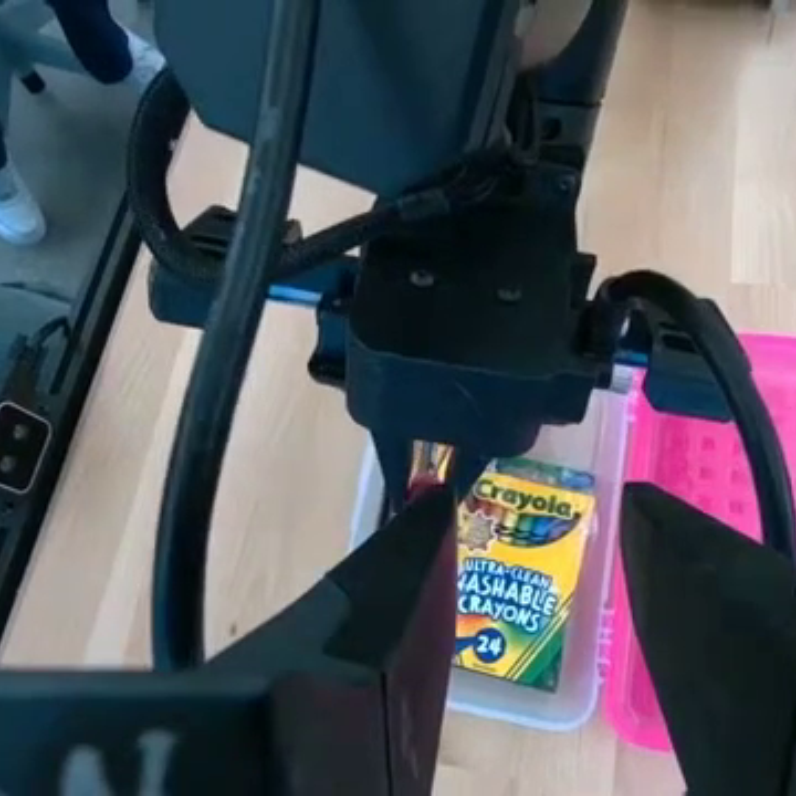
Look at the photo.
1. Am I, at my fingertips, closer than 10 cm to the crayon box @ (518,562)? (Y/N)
N.
